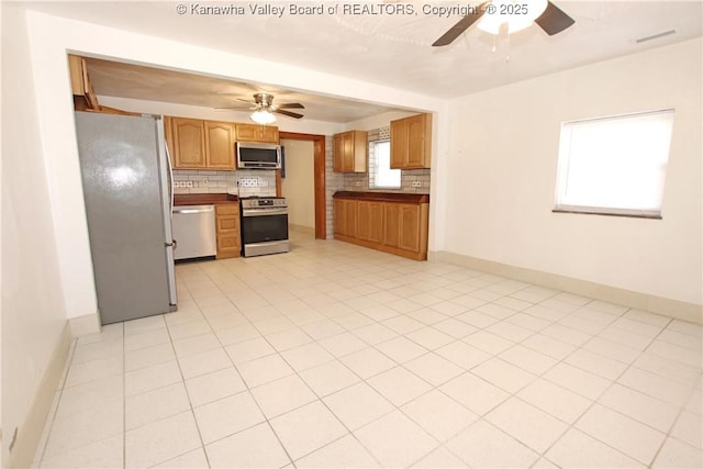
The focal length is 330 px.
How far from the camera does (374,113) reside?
591 cm

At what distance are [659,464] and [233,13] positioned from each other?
3.47 meters

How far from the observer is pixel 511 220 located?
162 inches

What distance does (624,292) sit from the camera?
3213 mm

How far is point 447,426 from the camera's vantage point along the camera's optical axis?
5.34 feet

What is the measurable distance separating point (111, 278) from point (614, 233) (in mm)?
4675

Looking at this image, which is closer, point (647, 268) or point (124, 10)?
point (124, 10)

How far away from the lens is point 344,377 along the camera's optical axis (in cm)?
205

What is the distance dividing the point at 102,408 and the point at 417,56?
347cm

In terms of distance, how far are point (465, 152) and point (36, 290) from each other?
4.59 metres

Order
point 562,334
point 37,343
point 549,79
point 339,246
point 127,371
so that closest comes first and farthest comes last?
point 37,343, point 127,371, point 562,334, point 549,79, point 339,246

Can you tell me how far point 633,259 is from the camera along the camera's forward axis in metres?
3.13

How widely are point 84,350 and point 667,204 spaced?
4.89 meters

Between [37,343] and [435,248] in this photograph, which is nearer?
[37,343]

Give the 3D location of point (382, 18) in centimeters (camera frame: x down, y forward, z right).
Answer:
(-155, 235, 22)

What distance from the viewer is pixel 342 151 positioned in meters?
6.43

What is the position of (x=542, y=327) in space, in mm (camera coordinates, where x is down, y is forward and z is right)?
(781, 2744, 1595)

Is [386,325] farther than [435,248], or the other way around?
[435,248]

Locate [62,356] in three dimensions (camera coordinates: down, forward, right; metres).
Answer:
(0.80, 2.16, -1.91)

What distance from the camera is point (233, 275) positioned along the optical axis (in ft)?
14.2

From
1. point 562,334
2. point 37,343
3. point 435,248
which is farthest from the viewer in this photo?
point 435,248

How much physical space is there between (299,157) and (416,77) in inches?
184

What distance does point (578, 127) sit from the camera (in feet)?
11.4
